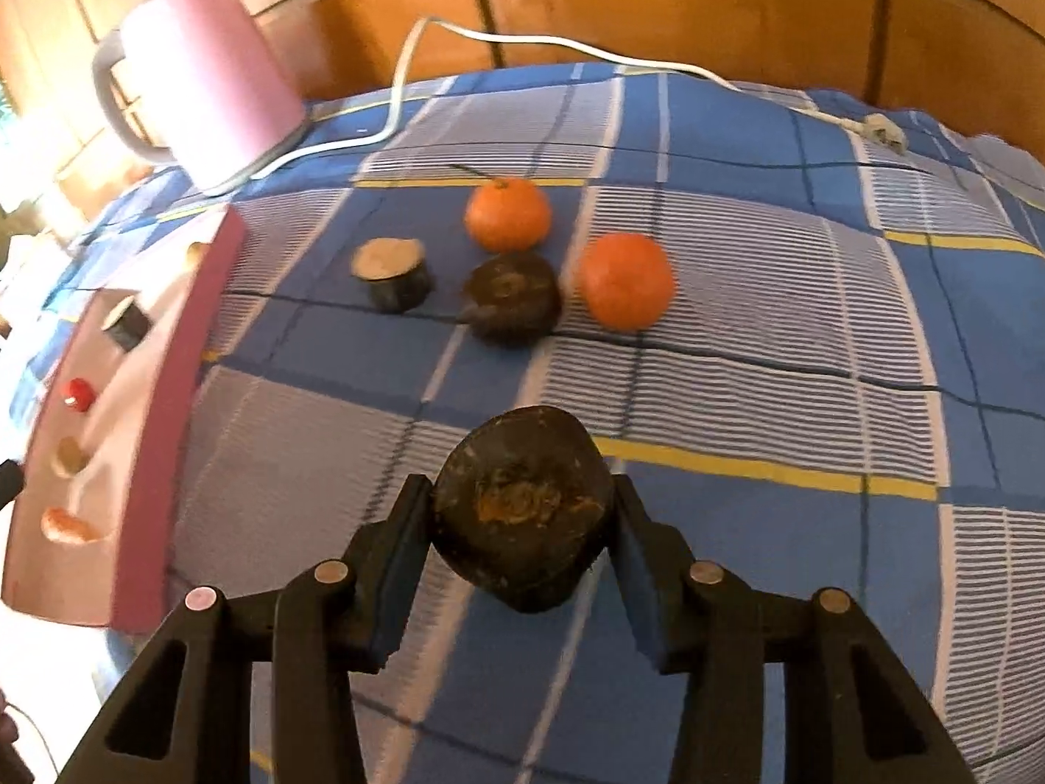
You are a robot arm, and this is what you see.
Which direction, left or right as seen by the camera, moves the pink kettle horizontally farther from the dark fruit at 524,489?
Left

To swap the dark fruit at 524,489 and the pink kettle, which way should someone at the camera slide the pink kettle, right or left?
Right

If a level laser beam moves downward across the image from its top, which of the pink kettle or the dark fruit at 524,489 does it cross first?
The pink kettle

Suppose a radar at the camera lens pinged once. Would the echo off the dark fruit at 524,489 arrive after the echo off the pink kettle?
No

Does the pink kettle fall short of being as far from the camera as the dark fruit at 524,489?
No

